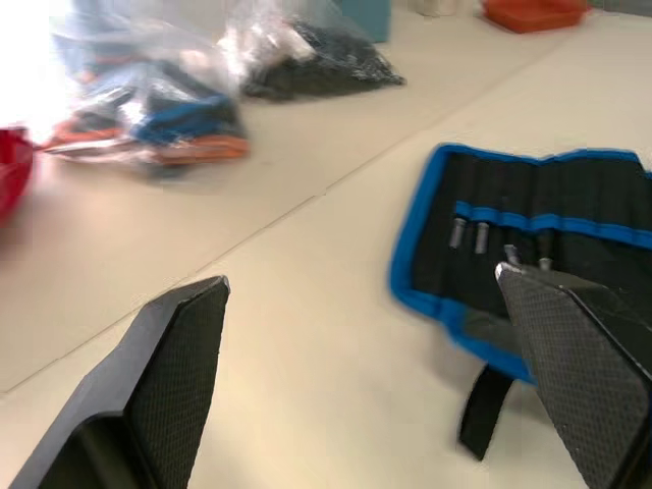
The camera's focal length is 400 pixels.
(1) Relative to the camera, is pixel column 479, row 214 nearer than pixel column 619, row 445? True or false?
Solution: false
(2) Pixel column 272, row 195 is how far from the camera?
Solution: 10.9 in
(3) checking depth order, pixel column 481, row 262 or pixel column 488, row 471 nearer the camera?
Solution: pixel column 488, row 471
